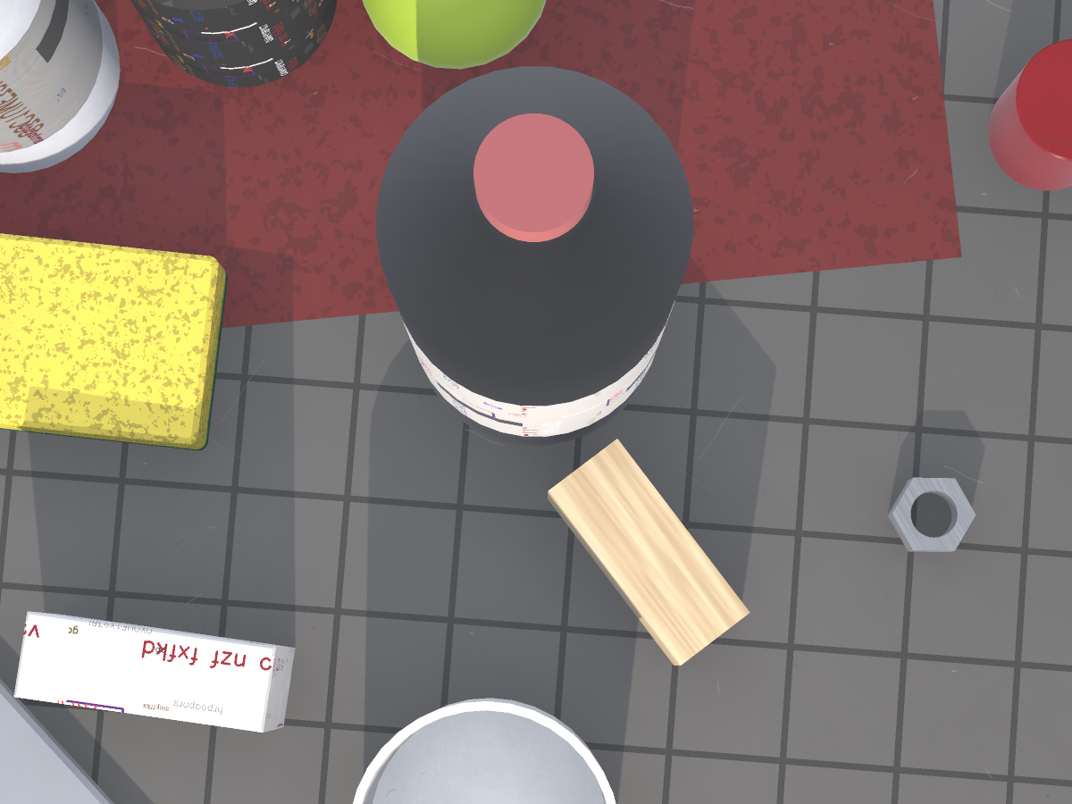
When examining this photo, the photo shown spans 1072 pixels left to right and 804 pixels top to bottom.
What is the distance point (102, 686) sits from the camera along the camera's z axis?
2.990 ft

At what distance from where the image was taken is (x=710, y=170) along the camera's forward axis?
1.000 meters

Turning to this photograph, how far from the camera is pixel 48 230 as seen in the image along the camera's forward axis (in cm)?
99.9

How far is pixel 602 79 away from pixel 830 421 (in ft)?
0.489

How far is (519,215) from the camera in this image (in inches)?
26.95

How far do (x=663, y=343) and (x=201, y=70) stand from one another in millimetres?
191

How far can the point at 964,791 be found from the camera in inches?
38.58

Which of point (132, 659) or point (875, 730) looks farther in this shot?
point (875, 730)

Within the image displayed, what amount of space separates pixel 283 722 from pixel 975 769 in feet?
0.807

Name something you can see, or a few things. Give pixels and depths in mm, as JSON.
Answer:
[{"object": "nut", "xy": [956, 506], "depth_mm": 976}, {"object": "box", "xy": [154, 672], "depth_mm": 912}]

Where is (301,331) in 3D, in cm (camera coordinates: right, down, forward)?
(-8.5, -2.5, 99.6)

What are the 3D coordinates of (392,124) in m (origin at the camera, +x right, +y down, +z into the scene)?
(-0.052, -0.101, 1.002)

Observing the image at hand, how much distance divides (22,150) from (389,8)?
0.137 m

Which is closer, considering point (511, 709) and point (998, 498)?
point (511, 709)

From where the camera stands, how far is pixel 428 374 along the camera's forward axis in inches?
36.47

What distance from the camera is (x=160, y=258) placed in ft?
3.167

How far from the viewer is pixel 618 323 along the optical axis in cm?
74.9
